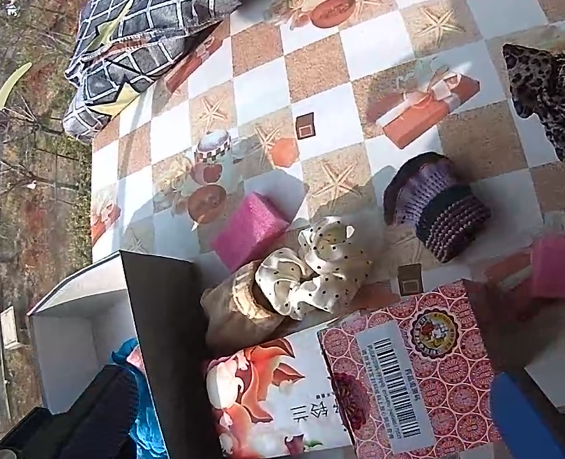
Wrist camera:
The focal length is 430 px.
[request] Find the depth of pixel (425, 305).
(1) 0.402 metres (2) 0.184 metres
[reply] (2) 0.184 metres
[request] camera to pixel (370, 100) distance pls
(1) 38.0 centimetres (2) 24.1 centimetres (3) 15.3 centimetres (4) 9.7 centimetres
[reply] (1) 38.0 centimetres
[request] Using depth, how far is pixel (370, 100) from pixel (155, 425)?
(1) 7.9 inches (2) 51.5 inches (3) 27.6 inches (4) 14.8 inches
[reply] (4) 14.8 inches
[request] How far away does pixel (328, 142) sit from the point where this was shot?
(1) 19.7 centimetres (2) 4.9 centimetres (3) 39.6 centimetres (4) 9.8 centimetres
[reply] (3) 39.6 centimetres
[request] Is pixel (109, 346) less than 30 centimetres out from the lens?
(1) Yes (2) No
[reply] (2) No
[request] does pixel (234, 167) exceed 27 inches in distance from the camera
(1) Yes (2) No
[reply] (2) No
